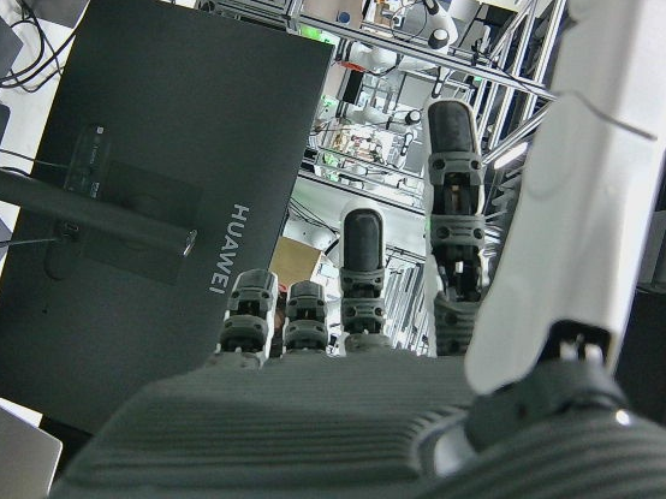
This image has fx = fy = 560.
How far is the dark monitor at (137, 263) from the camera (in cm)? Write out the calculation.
Physical size ≈ 51.8 cm
Opposite edges: (88, 430), (212, 14)
Size in the image = sqrt((212 - 88)^2 + (430 - 14)^2) = 434 px
Distance from the camera = focal length * physical size / size in the image = 560 * 51.8 / 434 = 66.8 cm
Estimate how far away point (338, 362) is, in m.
0.103
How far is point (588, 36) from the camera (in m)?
0.081
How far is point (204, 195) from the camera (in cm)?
65.2
